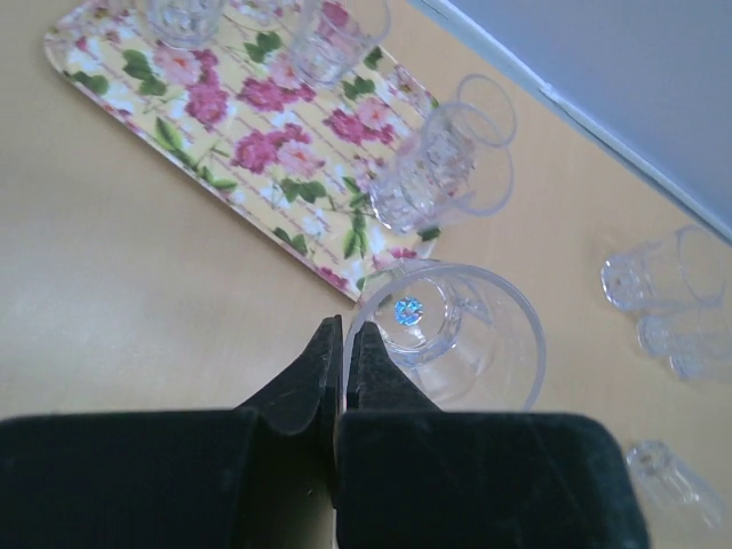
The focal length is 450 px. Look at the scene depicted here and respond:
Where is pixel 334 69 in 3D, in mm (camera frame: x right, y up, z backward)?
(-29, 174, -367)

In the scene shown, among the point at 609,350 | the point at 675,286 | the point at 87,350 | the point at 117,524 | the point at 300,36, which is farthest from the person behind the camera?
the point at 675,286

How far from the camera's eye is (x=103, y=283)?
0.273 metres

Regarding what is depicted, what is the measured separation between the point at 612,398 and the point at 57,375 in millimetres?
495

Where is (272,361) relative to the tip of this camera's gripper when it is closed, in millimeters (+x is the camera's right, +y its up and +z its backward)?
(-61, -40, -163)

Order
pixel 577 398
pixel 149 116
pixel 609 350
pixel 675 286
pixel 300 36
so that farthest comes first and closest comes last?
pixel 675 286 → pixel 609 350 → pixel 577 398 → pixel 300 36 → pixel 149 116

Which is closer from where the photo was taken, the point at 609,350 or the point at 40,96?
the point at 40,96

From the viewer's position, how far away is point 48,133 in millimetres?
276

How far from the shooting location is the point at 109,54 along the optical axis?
0.984 feet

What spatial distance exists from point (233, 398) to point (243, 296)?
0.069 meters

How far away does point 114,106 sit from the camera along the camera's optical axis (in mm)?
295

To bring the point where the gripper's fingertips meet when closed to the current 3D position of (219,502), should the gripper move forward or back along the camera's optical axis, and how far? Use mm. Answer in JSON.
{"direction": "back", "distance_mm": 116}

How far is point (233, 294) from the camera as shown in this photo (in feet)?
1.015

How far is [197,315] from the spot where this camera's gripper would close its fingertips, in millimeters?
181

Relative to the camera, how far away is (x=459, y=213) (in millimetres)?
424

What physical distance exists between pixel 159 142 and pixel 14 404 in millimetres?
180

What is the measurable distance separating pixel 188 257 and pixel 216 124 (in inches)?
4.03

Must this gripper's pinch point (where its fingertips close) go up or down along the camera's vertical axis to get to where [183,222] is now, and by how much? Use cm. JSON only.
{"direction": "up", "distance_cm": 5.6}

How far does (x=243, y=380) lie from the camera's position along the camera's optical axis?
11.84 inches

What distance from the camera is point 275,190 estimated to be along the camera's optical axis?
1.102 ft

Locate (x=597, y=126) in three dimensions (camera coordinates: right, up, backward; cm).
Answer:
(29.6, 20.1, -57.6)

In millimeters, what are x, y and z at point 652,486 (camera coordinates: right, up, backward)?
(289, -210, -452)

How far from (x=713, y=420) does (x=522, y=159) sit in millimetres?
409

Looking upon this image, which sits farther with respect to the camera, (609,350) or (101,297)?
(609,350)

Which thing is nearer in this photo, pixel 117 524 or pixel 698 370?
pixel 117 524

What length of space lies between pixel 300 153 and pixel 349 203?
0.178 feet

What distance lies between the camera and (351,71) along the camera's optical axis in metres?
0.392
